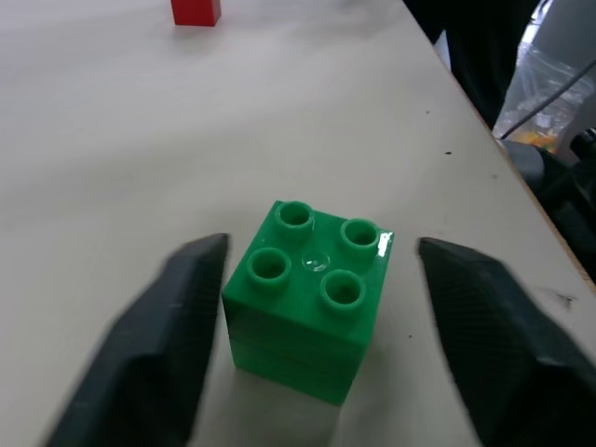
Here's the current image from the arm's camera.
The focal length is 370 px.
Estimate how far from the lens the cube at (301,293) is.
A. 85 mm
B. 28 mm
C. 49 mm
A
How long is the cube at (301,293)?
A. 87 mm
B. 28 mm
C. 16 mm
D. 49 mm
D
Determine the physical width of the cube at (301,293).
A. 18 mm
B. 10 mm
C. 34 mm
C
